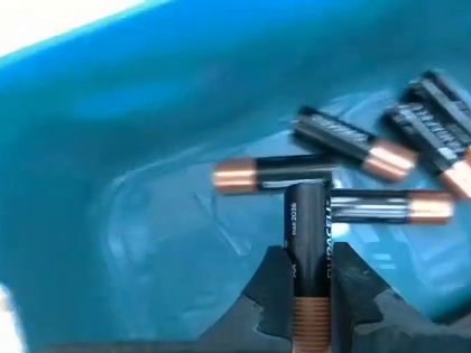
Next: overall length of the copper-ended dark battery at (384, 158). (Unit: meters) 0.048 meters
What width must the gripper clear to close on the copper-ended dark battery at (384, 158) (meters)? 0.013 meters
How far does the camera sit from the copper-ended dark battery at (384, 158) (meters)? 0.140 meters
